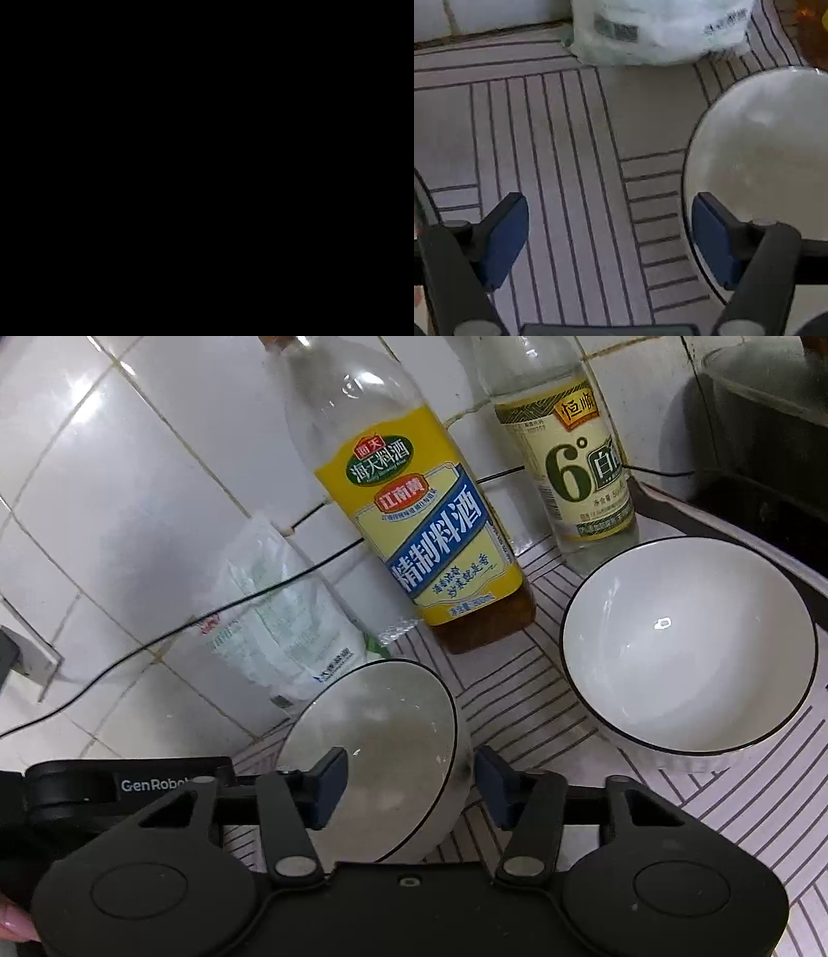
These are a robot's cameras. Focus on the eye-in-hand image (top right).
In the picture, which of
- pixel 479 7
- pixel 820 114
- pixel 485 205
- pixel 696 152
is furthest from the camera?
pixel 479 7

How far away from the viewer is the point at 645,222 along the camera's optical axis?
21.6cm

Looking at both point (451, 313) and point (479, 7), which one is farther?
point (479, 7)

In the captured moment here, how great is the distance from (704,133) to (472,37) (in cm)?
15.9

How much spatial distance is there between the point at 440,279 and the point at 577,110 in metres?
0.166

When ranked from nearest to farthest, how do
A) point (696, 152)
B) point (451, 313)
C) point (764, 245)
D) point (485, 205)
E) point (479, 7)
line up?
1. point (451, 313)
2. point (764, 245)
3. point (696, 152)
4. point (485, 205)
5. point (479, 7)

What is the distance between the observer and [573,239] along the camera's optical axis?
211 millimetres

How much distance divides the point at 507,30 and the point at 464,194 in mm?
106

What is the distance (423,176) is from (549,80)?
0.283 ft

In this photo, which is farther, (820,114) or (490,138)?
(490,138)

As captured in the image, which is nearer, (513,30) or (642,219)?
(642,219)

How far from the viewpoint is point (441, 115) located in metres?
0.229

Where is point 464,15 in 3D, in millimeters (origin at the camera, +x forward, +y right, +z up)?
(240, -92, 88)

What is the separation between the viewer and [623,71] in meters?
0.246

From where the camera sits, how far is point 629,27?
0.645 ft

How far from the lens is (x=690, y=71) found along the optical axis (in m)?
0.248

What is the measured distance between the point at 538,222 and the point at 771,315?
158mm

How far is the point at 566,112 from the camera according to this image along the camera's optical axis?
23.5cm

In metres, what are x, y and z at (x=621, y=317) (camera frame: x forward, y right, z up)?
(0.199, 0.001, -0.069)

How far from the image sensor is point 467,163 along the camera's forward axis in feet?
0.723

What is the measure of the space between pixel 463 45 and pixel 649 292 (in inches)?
6.79

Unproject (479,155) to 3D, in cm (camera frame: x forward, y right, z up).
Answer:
(22.2, -7.2, 0.5)

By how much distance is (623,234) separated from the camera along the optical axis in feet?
0.700
